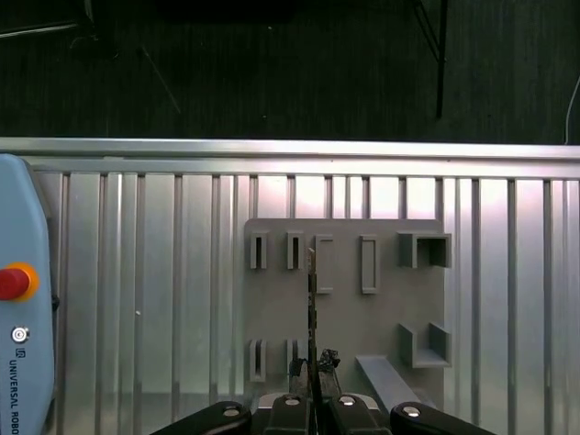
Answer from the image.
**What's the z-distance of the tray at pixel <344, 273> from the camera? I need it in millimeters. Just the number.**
375

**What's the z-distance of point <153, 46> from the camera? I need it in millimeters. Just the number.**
1194

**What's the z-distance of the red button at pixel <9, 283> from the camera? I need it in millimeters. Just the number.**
319

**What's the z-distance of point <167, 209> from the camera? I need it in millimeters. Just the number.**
380

